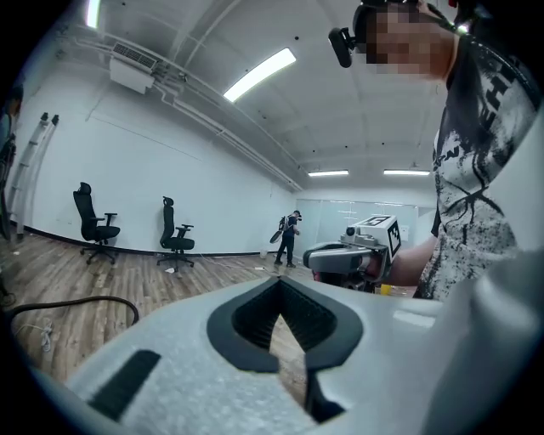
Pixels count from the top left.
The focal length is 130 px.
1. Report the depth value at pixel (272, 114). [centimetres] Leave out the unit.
276.3
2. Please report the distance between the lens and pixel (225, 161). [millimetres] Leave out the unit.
2968
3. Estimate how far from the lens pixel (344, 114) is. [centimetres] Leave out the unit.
225.9
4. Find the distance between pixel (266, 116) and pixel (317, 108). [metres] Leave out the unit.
1.317
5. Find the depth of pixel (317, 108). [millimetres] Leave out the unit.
2328
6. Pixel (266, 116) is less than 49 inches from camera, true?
Nope.
